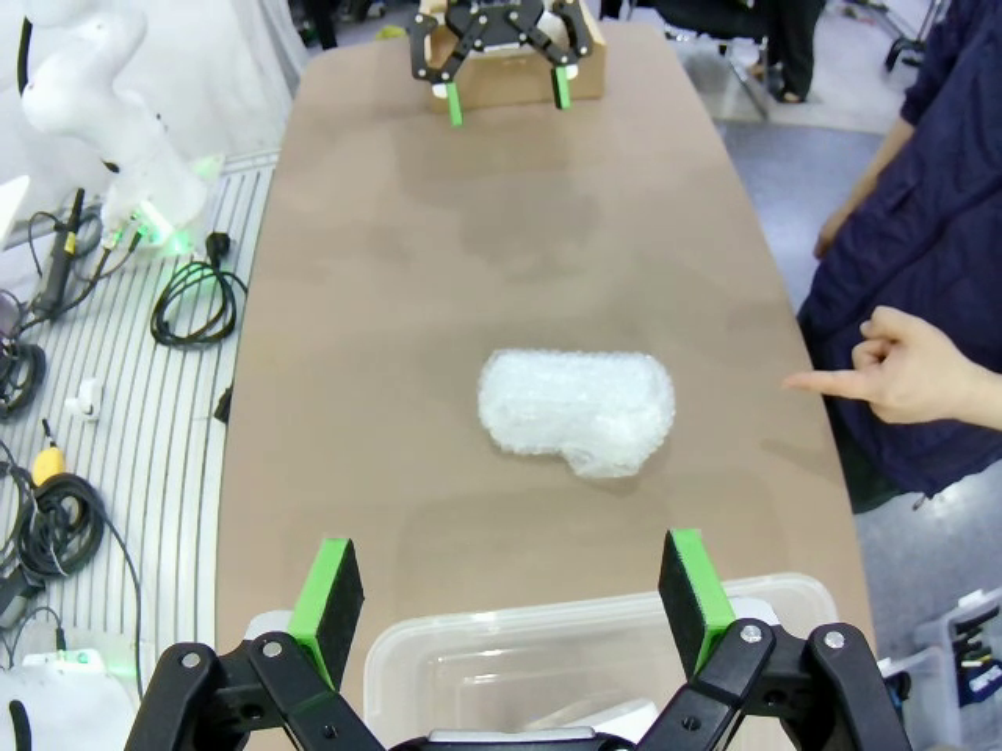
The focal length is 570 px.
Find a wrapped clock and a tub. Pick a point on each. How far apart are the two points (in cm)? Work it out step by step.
Wrapped clock: at (575, 413), depth ≈ 43.7 cm
Tub: at (470, 667), depth ≈ 43.1 cm
Difference in the image plane ≈ 22.5 cm
Depth difference = 43.7 - 43.1 = 0.6 cm
Distance = √(difference in the image plane² + depth difference²) = √(22.5² + 0.6²) = 22.5 cm
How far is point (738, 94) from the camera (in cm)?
207.2
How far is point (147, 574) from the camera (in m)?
0.596
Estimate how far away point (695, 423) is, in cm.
50.9
